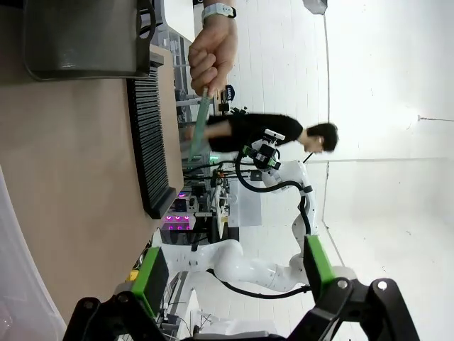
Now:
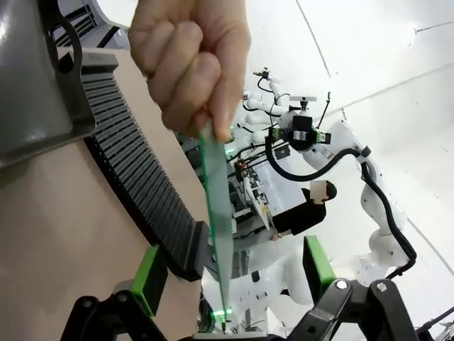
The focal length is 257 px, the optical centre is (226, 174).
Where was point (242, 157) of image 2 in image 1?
[222, 168]
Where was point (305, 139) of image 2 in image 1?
[263, 161]
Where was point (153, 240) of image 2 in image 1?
[142, 180]
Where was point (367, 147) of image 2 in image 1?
[310, 186]
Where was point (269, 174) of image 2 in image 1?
[239, 190]
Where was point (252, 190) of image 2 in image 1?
[220, 198]
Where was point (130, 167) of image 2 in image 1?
[146, 131]
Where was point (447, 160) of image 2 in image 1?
[407, 243]
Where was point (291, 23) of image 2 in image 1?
[314, 69]
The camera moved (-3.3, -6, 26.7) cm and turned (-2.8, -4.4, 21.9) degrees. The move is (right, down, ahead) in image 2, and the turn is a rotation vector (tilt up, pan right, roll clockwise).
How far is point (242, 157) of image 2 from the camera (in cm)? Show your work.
In image 1: (222, 168)
Lens distortion: small
Without the rotation = (222, 168) rotated by (2.8, 4.4, -21.9) degrees = (237, 154)
Shift in x = 237 - 242 = -5 px, too small to triangulate
Depth ≈ 254.5 cm
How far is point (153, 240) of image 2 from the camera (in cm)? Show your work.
In image 1: (142, 180)
Lens distortion: small
Without the rotation = (142, 180) rotated by (2.8, 4.4, -21.9) degrees = (169, 194)
Shift in y = 194 - 240 = -46 px
Pixels from centre = 194 - 174 = 20 px
Depth = (focal length * move down - pixels from centre * move ahead) / shift = (257 * (-6) - 20 * 26.7) / (-46) = (-1542 - 534) / (-46) = -2076 / (-46) = 45.1 cm
